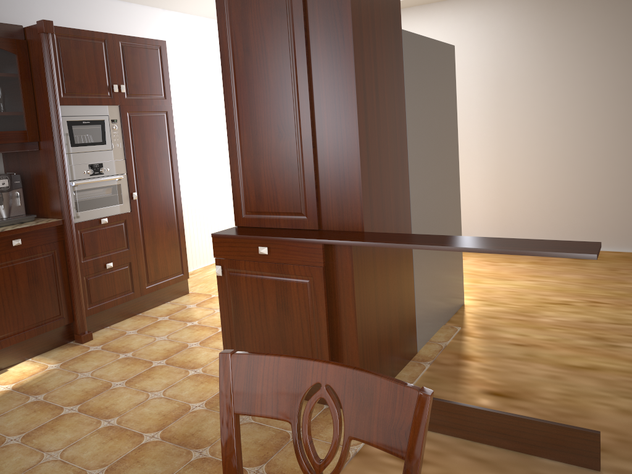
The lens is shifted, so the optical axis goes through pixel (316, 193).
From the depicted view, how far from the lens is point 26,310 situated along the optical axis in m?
3.28

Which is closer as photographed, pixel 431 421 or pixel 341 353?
pixel 431 421

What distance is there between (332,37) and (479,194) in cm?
356

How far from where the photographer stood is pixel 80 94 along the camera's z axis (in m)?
3.60

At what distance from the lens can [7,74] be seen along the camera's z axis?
10.8ft

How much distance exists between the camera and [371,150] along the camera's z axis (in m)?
2.51

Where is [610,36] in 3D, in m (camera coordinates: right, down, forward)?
(2.56, -1.36, 4.74)

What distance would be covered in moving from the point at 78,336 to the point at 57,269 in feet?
1.50

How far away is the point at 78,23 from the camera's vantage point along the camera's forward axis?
423 cm

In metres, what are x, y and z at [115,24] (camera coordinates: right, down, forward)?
(-1.66, -1.40, 4.52)

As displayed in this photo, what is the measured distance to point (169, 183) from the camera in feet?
14.0

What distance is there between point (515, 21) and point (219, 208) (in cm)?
340

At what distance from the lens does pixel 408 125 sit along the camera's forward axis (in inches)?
114

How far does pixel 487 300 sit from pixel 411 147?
151cm

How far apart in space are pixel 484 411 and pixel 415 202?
3.88 ft

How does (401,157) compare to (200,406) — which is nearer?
(200,406)

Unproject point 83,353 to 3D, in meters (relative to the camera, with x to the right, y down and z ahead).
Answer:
(-1.43, 0.98, 3.34)

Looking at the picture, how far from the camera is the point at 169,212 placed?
14.0ft

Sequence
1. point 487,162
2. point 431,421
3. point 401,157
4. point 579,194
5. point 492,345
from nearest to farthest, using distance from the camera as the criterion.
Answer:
point 431,421 < point 401,157 < point 492,345 < point 579,194 < point 487,162

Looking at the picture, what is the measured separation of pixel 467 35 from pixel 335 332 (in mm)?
3890

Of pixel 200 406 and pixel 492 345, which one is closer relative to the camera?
pixel 200 406

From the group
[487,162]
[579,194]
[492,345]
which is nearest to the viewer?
[492,345]

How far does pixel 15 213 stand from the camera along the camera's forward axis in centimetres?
344
